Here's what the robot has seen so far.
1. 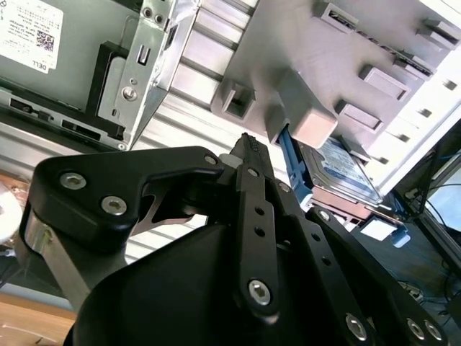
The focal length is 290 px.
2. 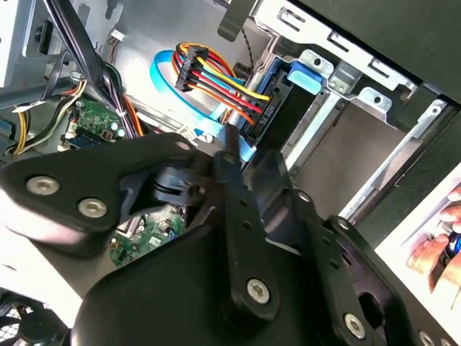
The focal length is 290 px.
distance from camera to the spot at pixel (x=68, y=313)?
61 mm

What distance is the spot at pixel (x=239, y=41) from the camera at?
279 mm

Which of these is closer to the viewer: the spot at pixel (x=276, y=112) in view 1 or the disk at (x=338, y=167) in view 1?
The disk at (x=338, y=167) in view 1

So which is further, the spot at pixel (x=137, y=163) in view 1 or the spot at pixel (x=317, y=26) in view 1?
The spot at pixel (x=317, y=26) in view 1

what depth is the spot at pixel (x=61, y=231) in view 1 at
73 mm

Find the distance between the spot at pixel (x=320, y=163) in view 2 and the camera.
277 mm

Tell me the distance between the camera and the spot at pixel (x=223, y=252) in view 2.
74 mm

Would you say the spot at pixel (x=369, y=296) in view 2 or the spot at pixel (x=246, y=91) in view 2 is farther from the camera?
The spot at pixel (x=246, y=91) in view 2

